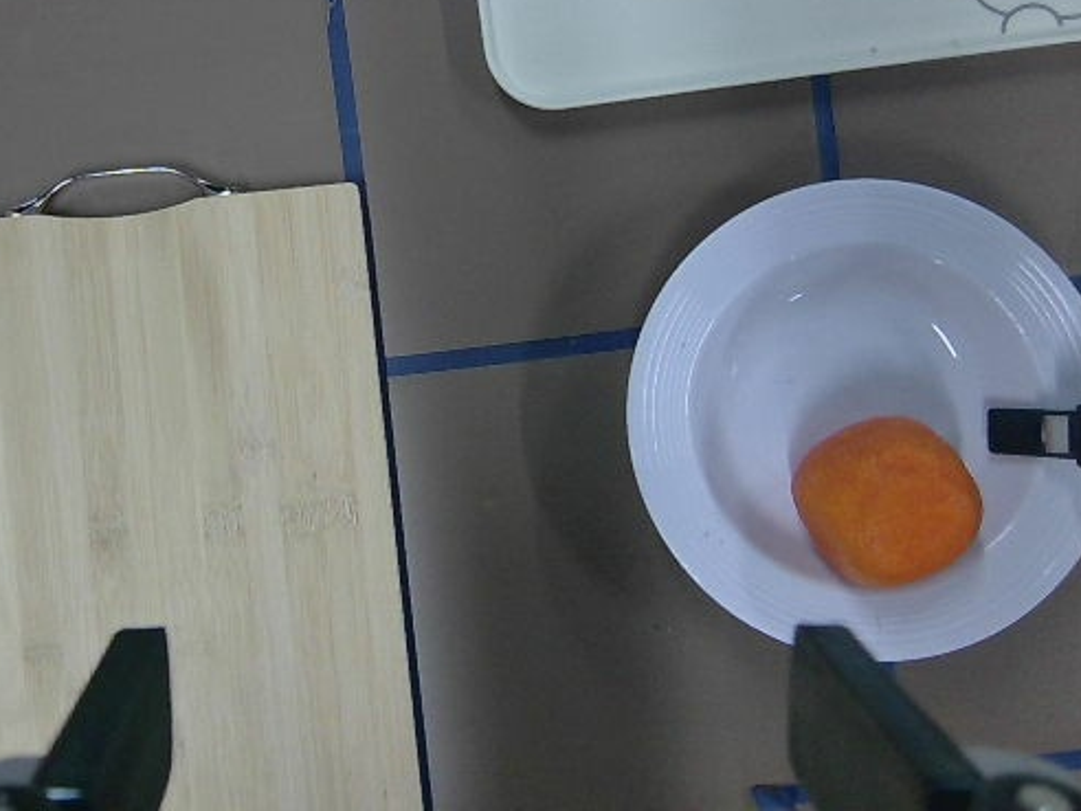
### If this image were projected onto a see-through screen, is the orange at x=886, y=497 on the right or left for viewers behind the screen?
left

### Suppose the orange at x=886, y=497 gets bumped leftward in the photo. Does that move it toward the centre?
yes

